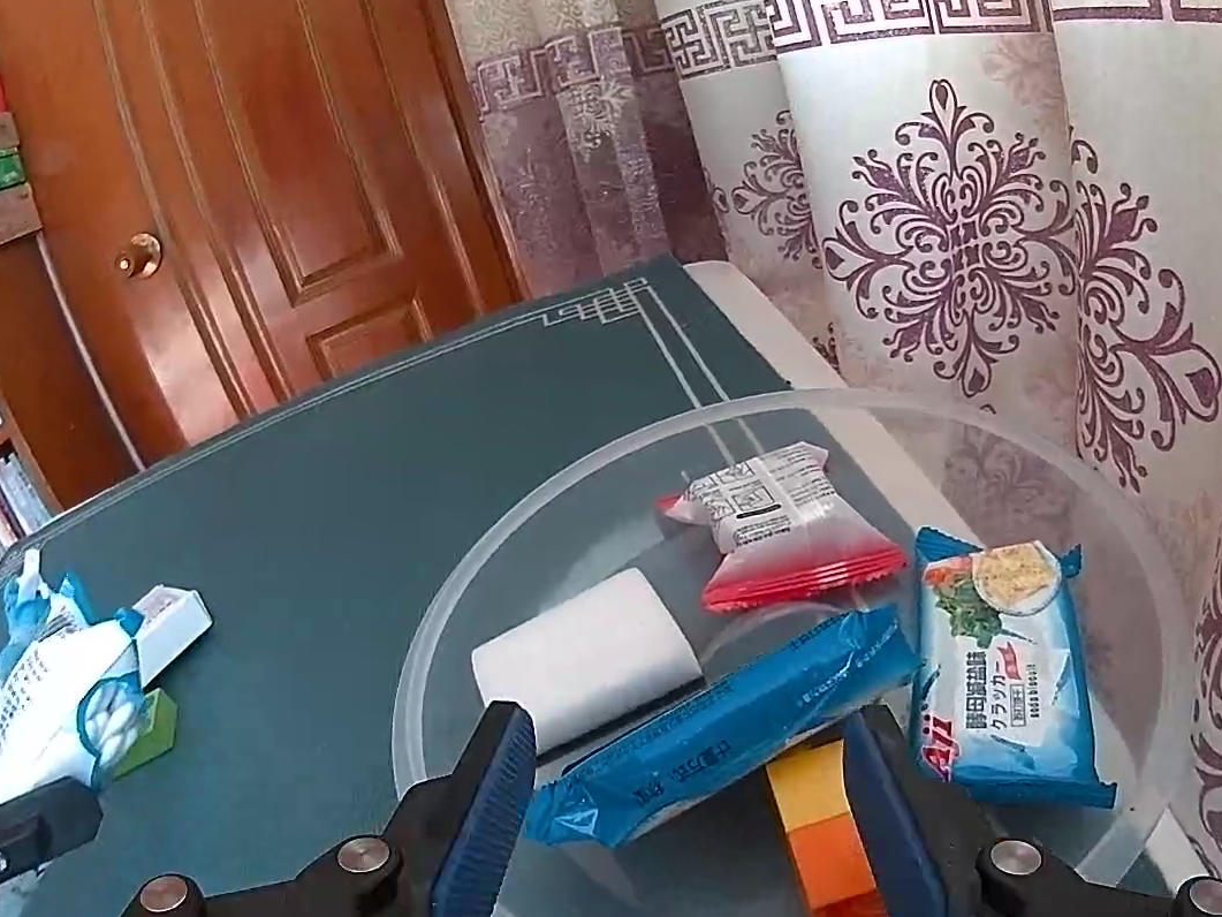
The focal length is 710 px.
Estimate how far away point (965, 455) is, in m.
0.245
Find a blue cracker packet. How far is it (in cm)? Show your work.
Position in the image: (725, 730)
Opposite edges: (694, 694), (741, 776)
Apparent span = √((741 − 694)² + (776 − 694)²) = 95 px
True span ≈ 2.1 cm
Depth = focal length × true span ÷ apparent span = 710 × 2.1 ÷ 95 = 15.7 cm
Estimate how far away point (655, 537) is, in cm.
27.4
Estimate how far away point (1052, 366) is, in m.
0.305
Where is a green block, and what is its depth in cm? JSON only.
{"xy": [161, 715], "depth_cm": 24.7}
